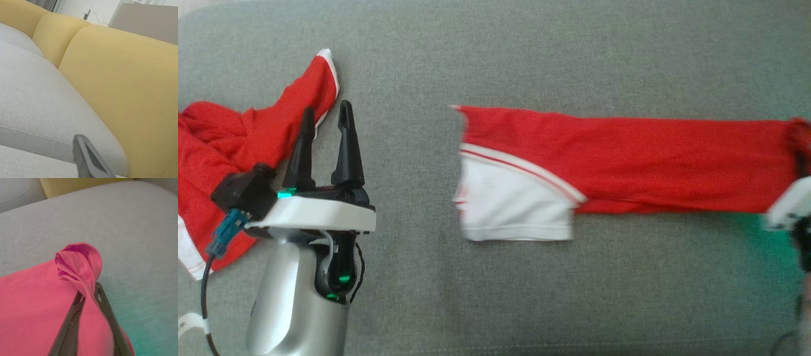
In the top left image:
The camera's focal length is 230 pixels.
The grey sofa seat at (16, 94) sits 632 millimeters from the camera.
The camera is separated from the surface at (46, 52) by 1951 millimeters.
A straight line from the grey sofa seat at (16, 94) to the surface at (49, 10) would be 3272 millimeters long.
Checking the surface at (168, 91) against the surface at (21, 3), the one with less depth is the surface at (168, 91).
Of the surface at (161, 58) and the surface at (49, 10), the shallower in depth is the surface at (161, 58).
